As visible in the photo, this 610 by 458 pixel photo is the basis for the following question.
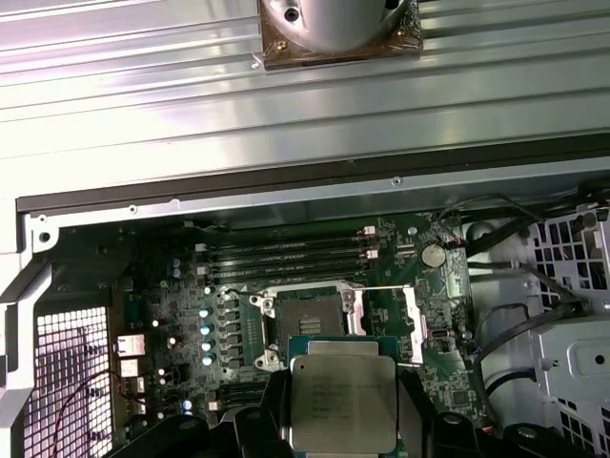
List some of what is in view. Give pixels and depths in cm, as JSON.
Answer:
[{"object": "cpu cover", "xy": [415, 336], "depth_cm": 28.4}]

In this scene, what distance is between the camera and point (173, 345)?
13.22 inches

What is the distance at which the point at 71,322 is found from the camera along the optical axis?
0.869 ft

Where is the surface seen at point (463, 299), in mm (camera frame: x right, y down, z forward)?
(140, 55, 328)

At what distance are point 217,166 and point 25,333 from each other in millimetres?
212

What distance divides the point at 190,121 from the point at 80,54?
142 mm

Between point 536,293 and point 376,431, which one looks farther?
point 536,293

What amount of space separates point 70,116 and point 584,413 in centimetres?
53.4

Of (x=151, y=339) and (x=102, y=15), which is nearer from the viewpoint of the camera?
(x=151, y=339)

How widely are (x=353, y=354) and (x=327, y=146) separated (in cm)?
24.2

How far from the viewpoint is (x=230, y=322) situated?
336 millimetres

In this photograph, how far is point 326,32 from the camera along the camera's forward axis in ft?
1.13

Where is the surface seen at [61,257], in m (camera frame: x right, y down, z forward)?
(-0.142, 0.012, 0.221)

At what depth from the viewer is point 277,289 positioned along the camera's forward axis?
336mm

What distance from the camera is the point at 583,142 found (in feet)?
0.62

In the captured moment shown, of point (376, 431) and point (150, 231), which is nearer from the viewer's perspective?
point (376, 431)

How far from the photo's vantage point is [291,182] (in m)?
0.19

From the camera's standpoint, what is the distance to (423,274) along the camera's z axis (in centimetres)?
33.2
